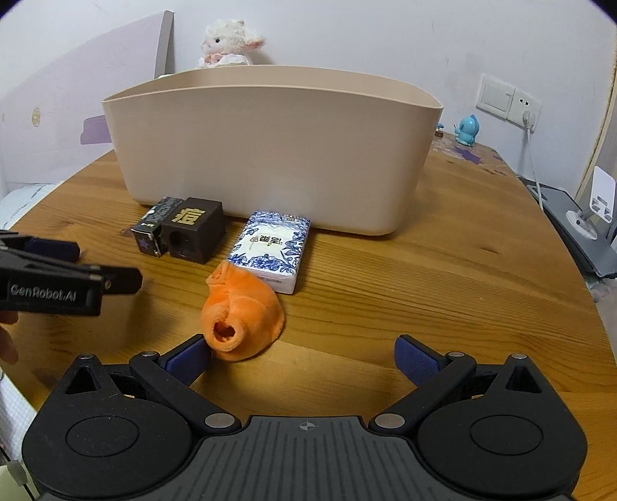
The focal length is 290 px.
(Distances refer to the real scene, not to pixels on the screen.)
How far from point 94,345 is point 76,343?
0.016 m

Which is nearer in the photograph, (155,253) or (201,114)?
(201,114)

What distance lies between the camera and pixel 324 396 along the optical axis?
0.141 metres

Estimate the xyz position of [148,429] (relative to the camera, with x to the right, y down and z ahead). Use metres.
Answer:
(-0.034, 0.034, 0.048)

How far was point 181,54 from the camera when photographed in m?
0.564

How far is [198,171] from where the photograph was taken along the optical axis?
0.205 meters

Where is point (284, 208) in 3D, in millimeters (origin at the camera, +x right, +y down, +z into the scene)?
(-18, -48, 218)

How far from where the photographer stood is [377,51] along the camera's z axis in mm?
491

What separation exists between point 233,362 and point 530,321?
0.227m

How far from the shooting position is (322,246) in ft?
0.748

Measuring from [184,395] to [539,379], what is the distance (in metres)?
0.105

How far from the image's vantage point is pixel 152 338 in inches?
6.15

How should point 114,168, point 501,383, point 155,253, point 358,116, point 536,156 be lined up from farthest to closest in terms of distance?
point 536,156 → point 114,168 → point 155,253 → point 358,116 → point 501,383

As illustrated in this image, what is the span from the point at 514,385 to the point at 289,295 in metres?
0.143

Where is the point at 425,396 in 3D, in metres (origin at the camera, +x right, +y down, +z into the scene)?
(0.031, 0.033, 0.067)

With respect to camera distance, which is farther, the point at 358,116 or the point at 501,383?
the point at 358,116

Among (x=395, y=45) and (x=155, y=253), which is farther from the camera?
(x=395, y=45)

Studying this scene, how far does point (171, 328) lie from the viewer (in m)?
0.164

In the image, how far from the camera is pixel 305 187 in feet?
0.661

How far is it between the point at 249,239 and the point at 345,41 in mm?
585

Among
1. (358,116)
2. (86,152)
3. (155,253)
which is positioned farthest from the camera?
(86,152)

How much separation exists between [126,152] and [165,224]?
9.4 centimetres

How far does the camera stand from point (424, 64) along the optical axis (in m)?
0.481
